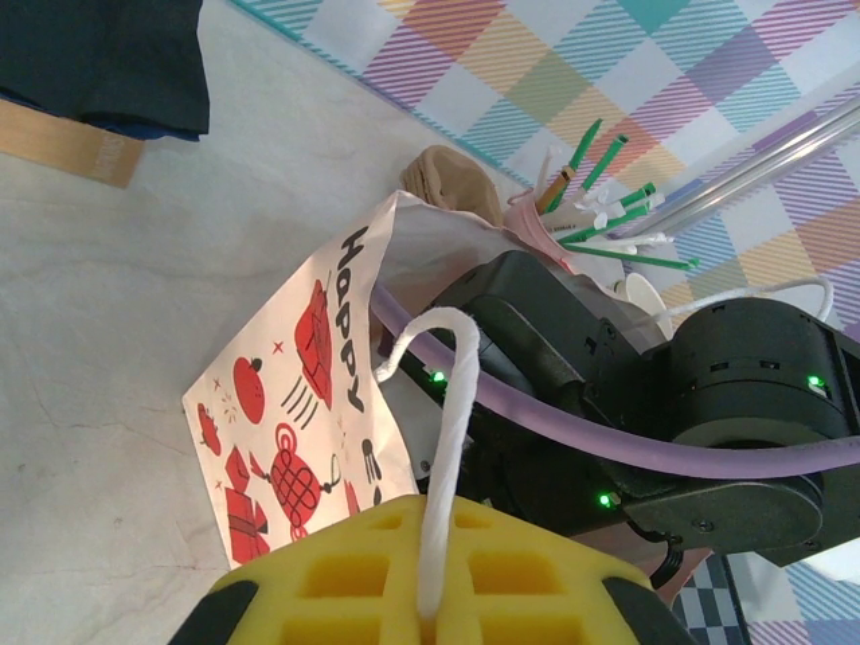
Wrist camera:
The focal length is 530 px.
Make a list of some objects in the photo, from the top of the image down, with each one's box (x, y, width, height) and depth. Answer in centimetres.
- black cloth: [0, 0, 208, 137]; 38.2 cm
- cardboard box: [0, 99, 144, 88]; 34.4 cm
- green pen: [568, 118, 34, 53]; 58.7 cm
- green pen: [558, 204, 92, 41]; 55.5 cm
- white cup: [613, 273, 60, 67]; 58.4 cm

